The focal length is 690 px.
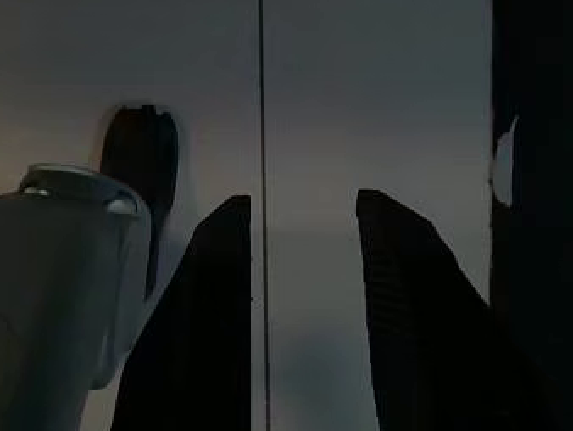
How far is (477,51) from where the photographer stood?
2.104 feet

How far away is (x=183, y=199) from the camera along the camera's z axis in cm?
64.1

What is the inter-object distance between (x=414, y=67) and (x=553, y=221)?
0.198 m

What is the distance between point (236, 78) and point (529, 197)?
29.9 cm

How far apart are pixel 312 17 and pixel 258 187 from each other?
16.5cm

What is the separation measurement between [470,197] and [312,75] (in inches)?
7.42

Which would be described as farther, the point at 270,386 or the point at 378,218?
the point at 270,386

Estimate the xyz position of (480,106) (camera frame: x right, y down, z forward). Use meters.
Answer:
(0.181, -0.104, 0.650)

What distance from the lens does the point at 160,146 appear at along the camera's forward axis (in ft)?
2.000

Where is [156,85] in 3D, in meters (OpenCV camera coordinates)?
(-0.120, -0.120, 0.620)

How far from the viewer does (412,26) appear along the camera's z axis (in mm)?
632

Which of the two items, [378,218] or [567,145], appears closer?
[378,218]

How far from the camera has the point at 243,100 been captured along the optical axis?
63.0 centimetres

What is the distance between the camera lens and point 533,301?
0.684 meters

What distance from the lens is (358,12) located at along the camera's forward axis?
62.6cm

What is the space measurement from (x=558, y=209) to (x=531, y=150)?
0.205 feet

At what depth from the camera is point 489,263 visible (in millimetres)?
675

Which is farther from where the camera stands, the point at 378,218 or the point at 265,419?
the point at 265,419

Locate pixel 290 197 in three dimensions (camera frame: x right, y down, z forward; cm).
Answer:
(0.3, -1.8, 64.8)

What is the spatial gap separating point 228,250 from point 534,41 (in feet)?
2.060

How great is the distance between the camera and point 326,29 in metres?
0.626
